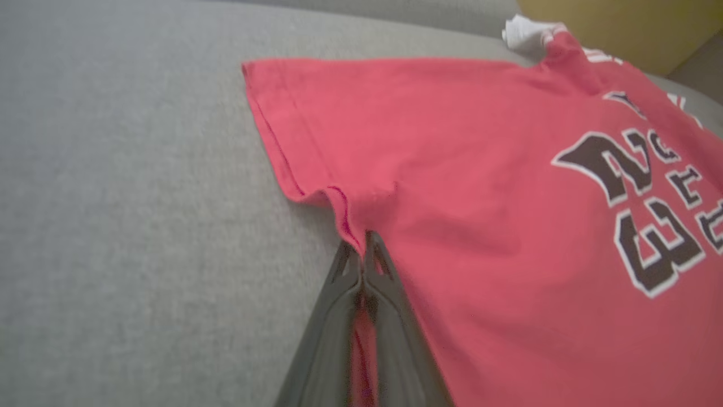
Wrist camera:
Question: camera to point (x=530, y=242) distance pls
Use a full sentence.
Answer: The range from the camera to point (x=530, y=242) is 122 millimeters.

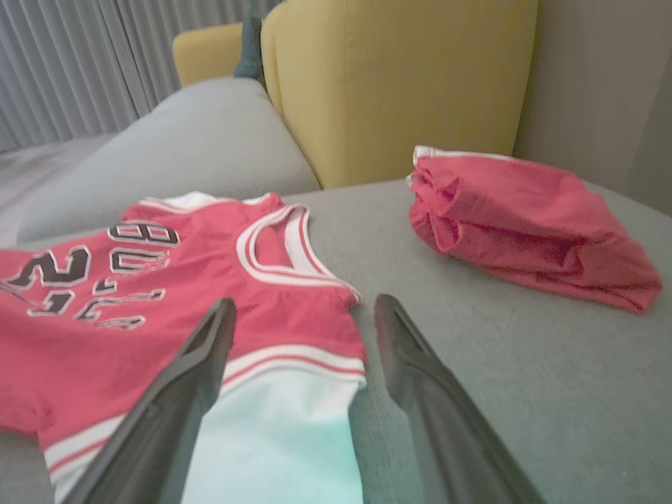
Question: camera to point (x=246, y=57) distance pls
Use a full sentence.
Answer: The range from the camera to point (x=246, y=57) is 2176 millimeters.

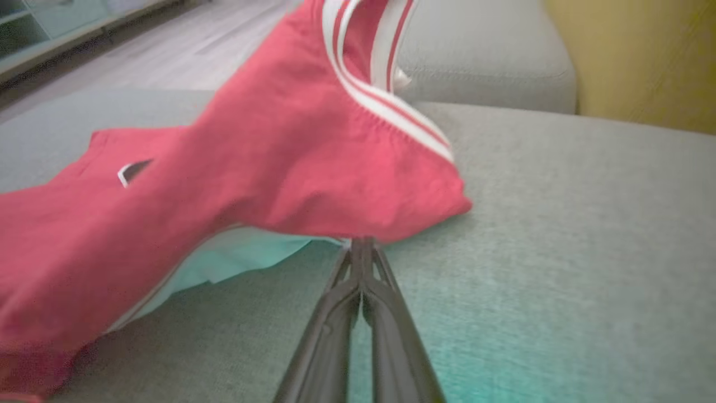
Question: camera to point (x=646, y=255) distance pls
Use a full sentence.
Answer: The range from the camera to point (x=646, y=255) is 127 millimeters.

